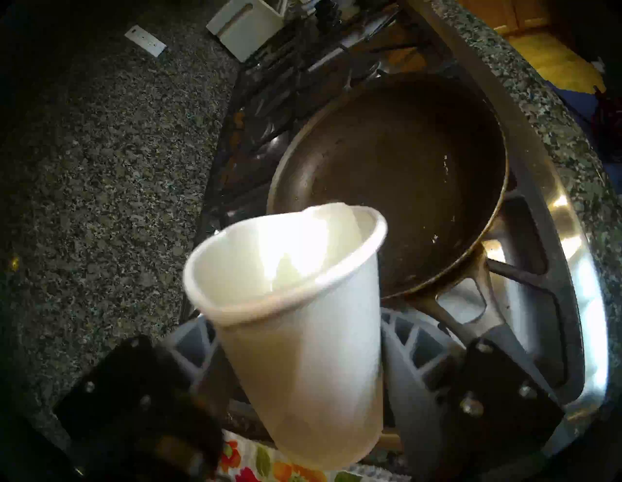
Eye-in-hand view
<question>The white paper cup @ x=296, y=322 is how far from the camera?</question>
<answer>61 millimetres, roughly.</answer>
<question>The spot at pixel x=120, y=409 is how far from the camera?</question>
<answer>46 millimetres, roughly.</answer>
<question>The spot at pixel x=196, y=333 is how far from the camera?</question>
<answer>85 millimetres, roughly.</answer>
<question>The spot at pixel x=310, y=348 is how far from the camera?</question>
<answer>66 millimetres, roughly.</answer>
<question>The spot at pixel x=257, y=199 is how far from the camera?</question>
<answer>355 millimetres, roughly.</answer>
